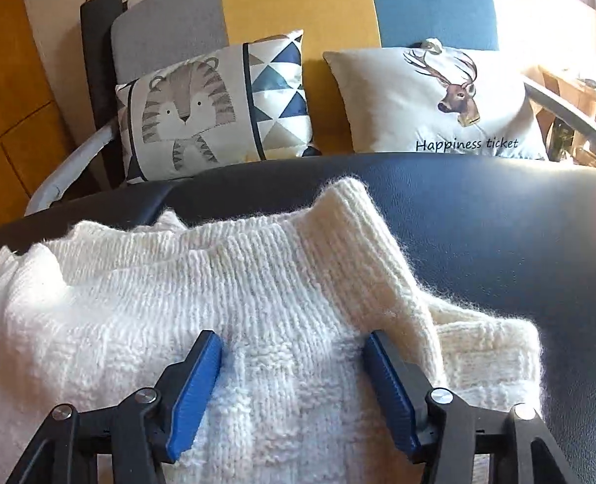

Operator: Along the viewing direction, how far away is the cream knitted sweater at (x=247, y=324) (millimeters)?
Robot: 127mm.
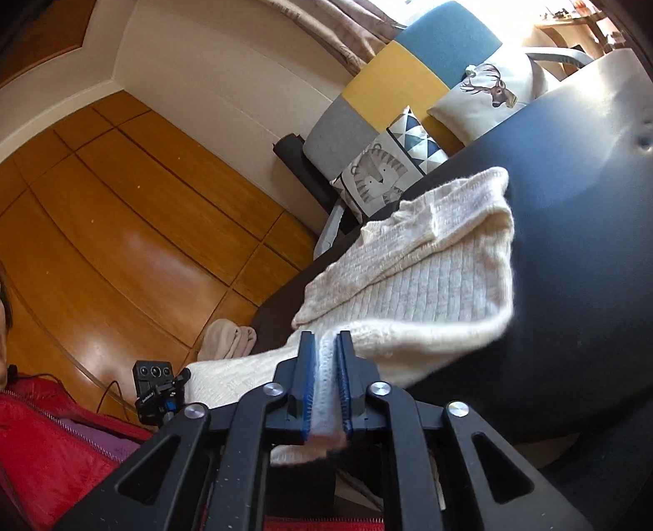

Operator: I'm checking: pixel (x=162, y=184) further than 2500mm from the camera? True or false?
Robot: False.
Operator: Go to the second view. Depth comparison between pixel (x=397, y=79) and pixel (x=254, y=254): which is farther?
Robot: Pixel (x=254, y=254).
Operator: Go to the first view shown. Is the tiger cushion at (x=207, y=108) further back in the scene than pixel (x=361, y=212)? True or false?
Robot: True.
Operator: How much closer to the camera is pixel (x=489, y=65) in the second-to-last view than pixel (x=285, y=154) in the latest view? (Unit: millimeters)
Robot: 810mm.
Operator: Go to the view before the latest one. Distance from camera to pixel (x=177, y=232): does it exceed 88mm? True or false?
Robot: True.
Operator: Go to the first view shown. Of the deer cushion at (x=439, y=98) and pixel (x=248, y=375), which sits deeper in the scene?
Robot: The deer cushion at (x=439, y=98).
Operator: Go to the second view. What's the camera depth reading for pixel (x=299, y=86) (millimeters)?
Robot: 1164mm.
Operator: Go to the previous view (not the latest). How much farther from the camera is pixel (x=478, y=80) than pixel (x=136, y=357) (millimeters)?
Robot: 409mm.
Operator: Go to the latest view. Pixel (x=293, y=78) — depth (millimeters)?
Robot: 1136mm.
